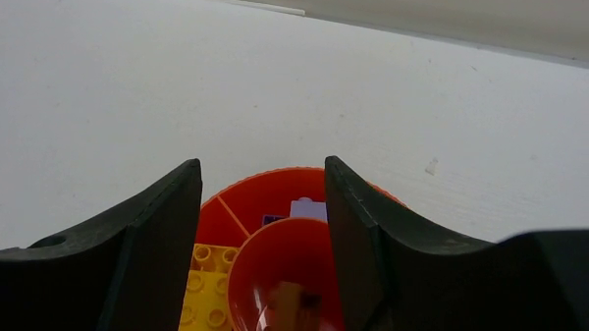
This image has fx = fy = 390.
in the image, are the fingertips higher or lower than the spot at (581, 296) Higher
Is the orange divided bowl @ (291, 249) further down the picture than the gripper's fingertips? Yes
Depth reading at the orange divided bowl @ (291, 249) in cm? 17.7 cm
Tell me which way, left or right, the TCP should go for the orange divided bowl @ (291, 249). Right
